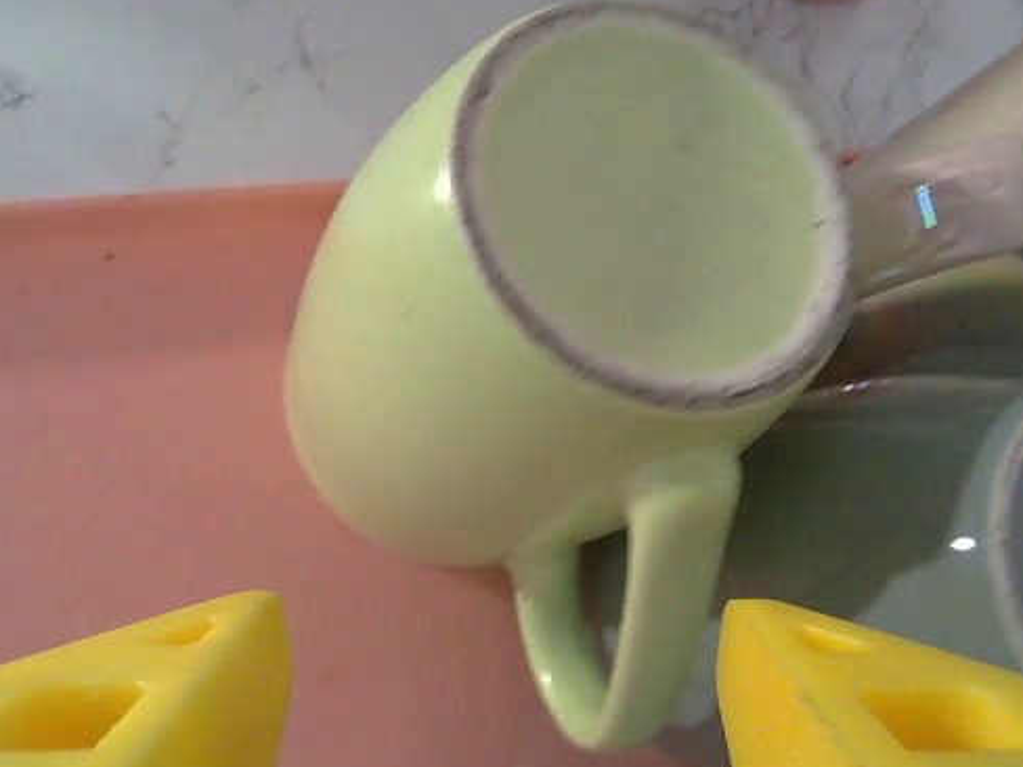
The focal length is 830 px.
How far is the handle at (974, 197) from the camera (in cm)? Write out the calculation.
Real size ~ 1.9 cm
Endpoints: (964, 148), (987, 259)
Apparent size = sqrt((987 - 964)**2 + (259 - 148)**2) = 113 px
Depth = focal length * real size / apparent size = 830 * 1.9 / 113 = 14.0 cm
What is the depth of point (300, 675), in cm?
16.6
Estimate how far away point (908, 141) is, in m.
0.19
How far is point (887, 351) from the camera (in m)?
0.19
